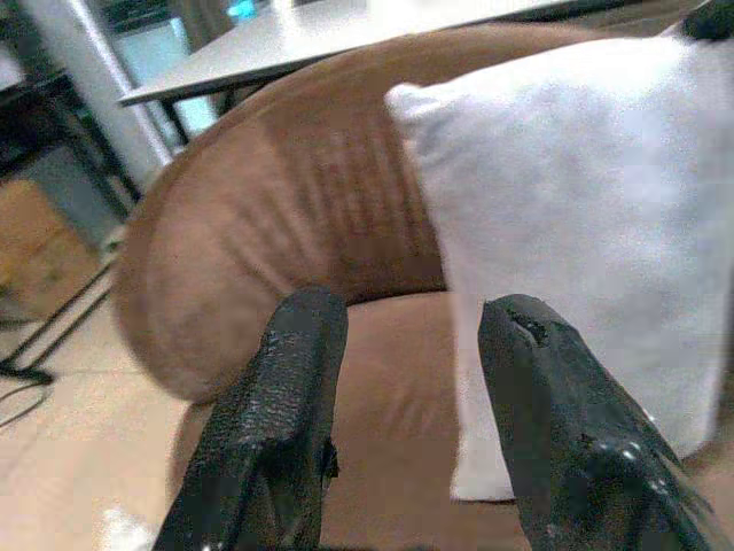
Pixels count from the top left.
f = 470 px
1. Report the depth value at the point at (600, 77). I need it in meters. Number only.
0.353
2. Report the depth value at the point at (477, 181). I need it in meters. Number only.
0.383
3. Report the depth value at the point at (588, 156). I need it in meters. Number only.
0.358
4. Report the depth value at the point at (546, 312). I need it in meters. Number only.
0.086
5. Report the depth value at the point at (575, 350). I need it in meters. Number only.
0.075
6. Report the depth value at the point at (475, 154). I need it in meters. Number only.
0.374
